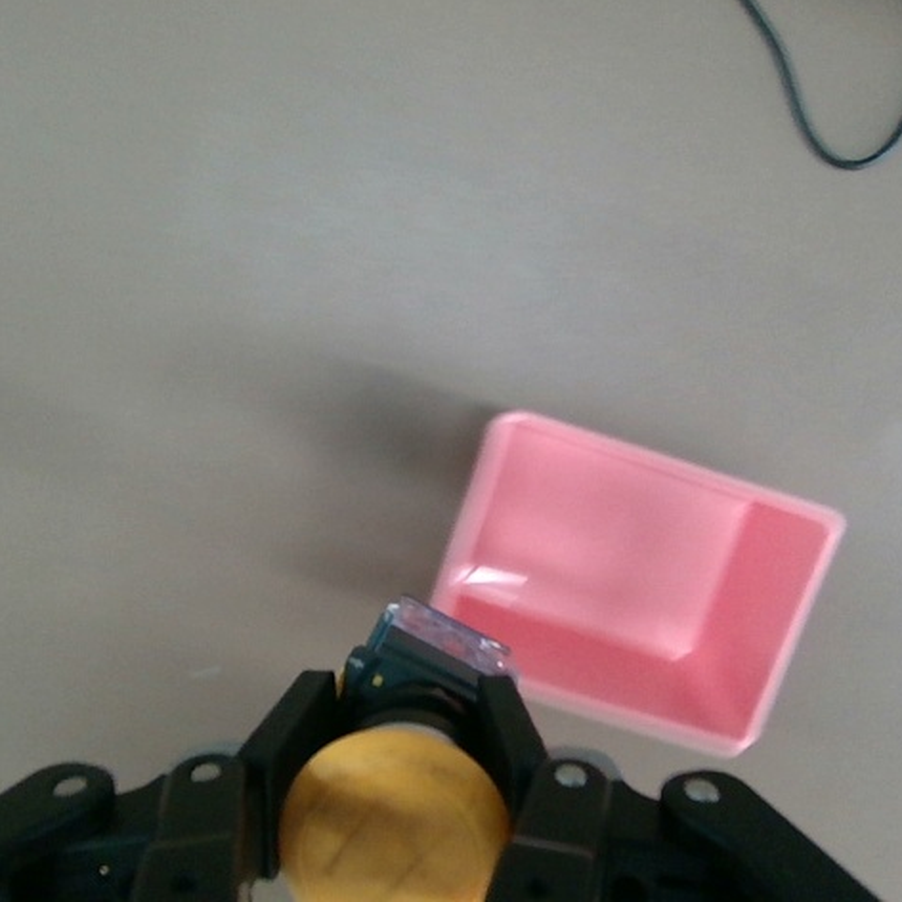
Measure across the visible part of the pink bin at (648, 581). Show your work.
True size ≈ 11.5 cm
Opposite edges: (588, 713), (672, 457)
Size in pixels = √((672 − 588)² + (713 − 457)²) = 269 px
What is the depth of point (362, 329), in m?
0.350
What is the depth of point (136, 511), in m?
0.363
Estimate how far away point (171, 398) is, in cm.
35.5
